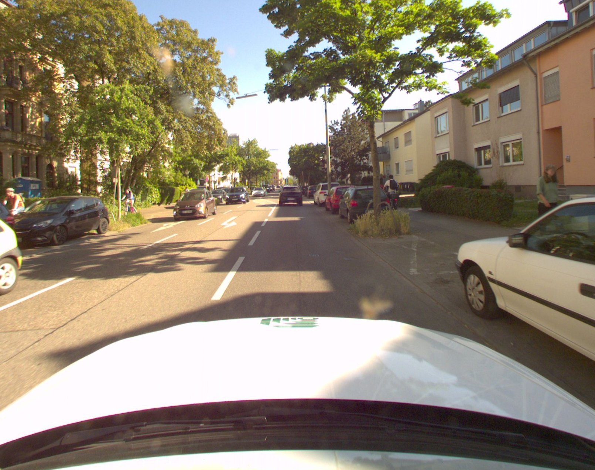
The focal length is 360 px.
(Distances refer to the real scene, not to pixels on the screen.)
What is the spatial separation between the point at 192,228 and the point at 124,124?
19.2ft

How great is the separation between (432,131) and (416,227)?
2208 cm

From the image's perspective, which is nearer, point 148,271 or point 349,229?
point 148,271

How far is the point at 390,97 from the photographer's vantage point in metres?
9.87

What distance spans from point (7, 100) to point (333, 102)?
23742mm

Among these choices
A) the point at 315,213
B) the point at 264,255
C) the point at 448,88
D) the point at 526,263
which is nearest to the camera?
the point at 526,263

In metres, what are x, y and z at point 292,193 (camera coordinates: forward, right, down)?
(25.96, -0.41, -3.02)

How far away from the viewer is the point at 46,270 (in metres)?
7.24

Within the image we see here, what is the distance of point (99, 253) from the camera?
9.22 m

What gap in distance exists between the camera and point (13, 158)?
22802 millimetres

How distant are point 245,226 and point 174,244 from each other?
4.25 meters

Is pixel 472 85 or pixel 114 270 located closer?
pixel 114 270

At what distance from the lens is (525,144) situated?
20413mm

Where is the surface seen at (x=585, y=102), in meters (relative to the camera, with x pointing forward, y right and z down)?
(15.87, 12.94, -5.89)

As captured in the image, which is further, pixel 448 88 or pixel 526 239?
pixel 448 88

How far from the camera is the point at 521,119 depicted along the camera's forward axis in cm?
2042

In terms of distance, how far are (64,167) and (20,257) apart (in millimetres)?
29263

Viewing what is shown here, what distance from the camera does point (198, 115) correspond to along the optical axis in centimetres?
2584

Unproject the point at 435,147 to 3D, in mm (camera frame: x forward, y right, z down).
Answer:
(30171, 11705, -7412)

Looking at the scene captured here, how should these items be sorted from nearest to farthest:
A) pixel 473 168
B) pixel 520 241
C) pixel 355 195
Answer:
pixel 520 241, pixel 355 195, pixel 473 168

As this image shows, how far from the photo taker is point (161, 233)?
1304cm

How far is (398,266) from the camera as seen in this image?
6.87 metres

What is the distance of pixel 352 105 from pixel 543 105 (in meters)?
14.6
